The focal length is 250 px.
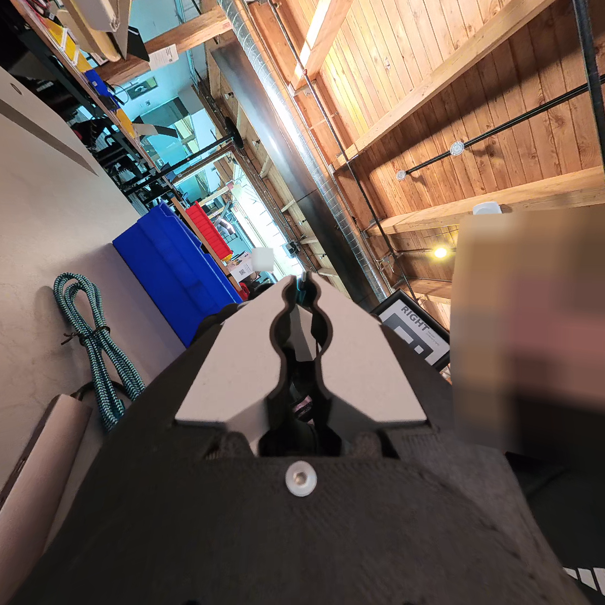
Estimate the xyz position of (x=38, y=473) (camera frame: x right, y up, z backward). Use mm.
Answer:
(-127, -82, -122)

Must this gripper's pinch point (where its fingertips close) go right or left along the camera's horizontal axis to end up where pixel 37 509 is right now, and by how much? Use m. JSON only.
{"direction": "left", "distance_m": 0.119}

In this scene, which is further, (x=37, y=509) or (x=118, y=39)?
(x=118, y=39)

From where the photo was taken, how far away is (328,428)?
10.48 inches

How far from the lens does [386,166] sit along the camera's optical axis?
3717mm

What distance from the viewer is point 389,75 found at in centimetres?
285.8

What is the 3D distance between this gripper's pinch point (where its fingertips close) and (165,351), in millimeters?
256

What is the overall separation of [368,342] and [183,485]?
2.49 inches

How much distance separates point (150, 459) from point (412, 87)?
375.3cm

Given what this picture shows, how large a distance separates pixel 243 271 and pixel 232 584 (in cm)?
199.2

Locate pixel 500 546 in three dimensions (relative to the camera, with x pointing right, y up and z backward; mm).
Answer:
(32, -40, -41)

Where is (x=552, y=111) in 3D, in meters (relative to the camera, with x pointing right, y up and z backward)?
(1.914, 1.461, -1.941)

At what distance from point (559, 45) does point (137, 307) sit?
9.760ft

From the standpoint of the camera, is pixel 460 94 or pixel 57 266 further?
pixel 460 94

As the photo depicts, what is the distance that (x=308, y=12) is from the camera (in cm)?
324.9

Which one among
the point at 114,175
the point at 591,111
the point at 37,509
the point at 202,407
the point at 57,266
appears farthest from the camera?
the point at 114,175

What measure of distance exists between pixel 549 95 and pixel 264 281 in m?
4.182

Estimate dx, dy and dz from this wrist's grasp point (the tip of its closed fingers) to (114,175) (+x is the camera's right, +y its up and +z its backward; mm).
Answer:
(-2883, 1933, -3748)

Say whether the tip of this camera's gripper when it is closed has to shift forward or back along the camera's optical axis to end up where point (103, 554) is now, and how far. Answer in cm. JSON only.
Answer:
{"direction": "back", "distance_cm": 11.1}

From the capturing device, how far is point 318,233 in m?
4.666

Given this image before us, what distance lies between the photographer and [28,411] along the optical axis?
0.137 meters

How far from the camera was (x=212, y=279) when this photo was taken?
394 mm

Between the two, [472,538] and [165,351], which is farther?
[165,351]

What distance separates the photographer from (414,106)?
2.420 metres

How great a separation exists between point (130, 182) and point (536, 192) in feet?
17.922

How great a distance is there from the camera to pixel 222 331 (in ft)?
0.302

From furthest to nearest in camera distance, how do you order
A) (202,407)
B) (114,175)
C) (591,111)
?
(114,175), (591,111), (202,407)
